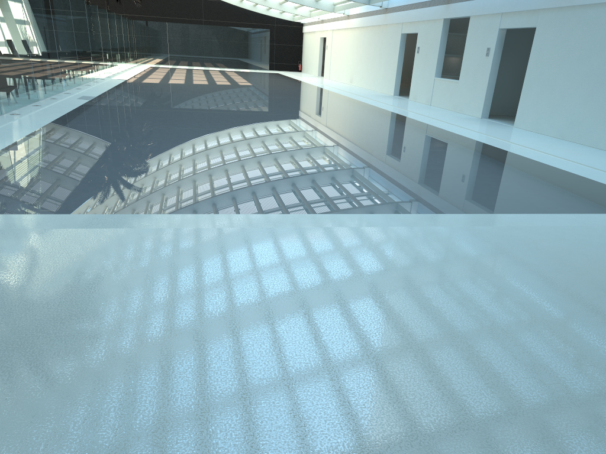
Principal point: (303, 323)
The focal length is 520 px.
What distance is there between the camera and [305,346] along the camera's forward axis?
9.43ft

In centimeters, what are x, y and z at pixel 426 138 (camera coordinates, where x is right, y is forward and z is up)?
(264, 1097, 393)

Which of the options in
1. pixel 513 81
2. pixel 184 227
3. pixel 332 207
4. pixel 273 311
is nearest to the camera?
pixel 273 311

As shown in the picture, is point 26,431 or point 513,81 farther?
point 513,81

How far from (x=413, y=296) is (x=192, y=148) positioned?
20.0ft

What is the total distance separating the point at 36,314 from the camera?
3.04 metres

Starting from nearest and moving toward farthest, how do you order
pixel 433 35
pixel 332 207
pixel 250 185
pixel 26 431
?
pixel 26 431, pixel 332 207, pixel 250 185, pixel 433 35

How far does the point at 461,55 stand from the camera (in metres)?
18.4

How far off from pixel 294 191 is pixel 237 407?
433 cm

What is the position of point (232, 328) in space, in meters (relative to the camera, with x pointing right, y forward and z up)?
(-0.41, 3.01, -0.04)

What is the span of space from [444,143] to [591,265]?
687 cm

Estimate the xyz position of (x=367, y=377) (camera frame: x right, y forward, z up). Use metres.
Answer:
(0.33, 2.63, -0.28)

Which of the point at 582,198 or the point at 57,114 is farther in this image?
the point at 57,114

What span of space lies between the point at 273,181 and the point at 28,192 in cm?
282

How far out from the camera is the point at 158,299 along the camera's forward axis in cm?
330

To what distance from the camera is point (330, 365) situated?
2.72m

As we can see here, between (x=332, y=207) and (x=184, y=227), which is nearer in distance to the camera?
(x=184, y=227)

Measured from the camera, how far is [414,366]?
2755mm

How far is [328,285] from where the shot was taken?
365cm

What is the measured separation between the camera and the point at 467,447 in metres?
2.20

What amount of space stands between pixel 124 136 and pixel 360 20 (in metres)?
20.4

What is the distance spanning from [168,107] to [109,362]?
41.4 feet

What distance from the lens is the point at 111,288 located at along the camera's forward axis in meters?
3.41
